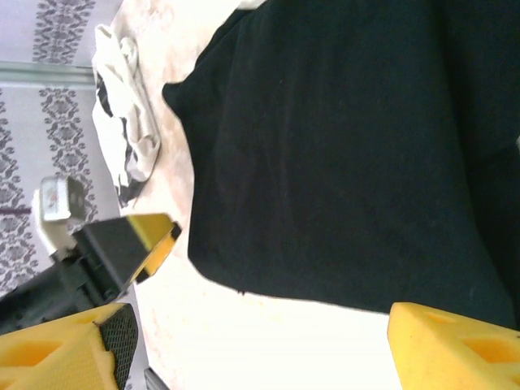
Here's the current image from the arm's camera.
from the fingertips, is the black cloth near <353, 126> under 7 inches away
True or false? True.
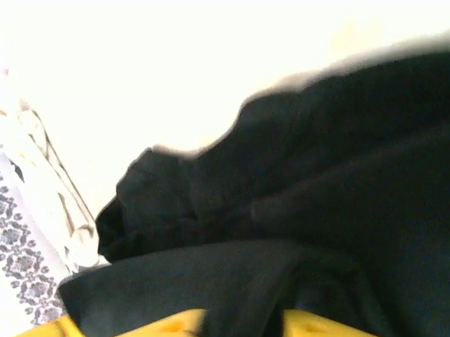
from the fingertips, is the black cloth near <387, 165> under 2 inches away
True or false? False.
